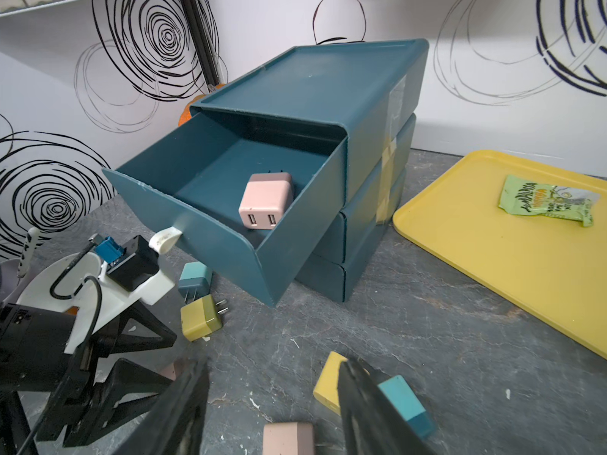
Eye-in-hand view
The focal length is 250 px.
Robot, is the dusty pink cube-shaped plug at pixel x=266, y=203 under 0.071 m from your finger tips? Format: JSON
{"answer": false}

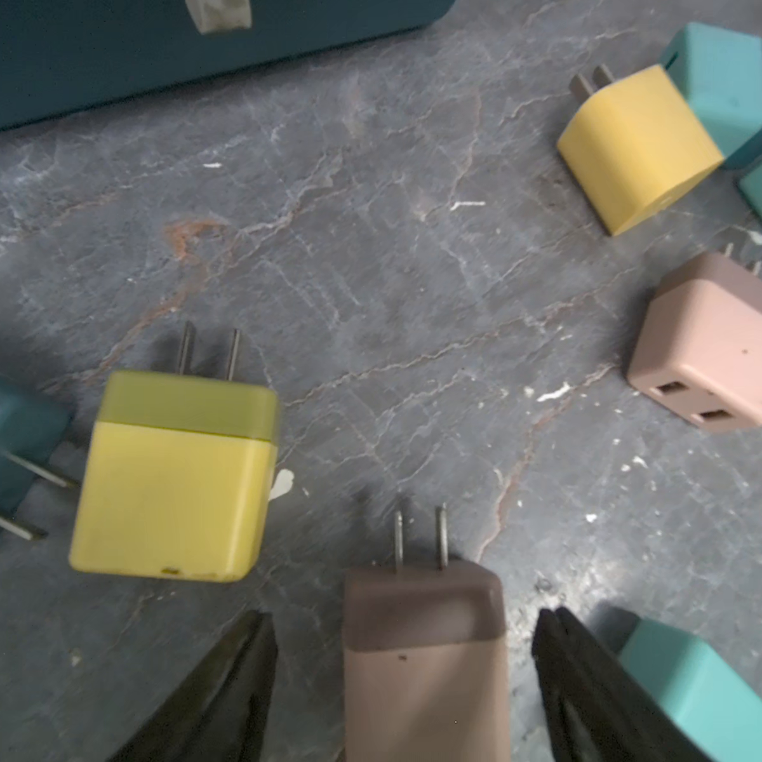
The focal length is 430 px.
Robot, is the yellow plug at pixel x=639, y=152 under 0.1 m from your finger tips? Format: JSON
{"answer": false}

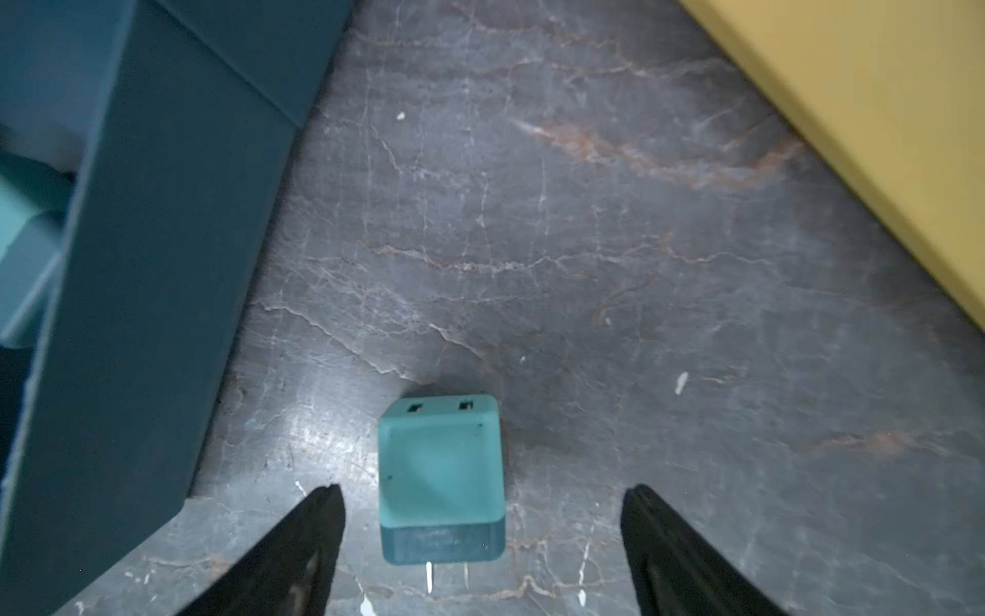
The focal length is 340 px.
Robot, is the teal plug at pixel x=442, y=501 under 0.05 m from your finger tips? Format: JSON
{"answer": true}

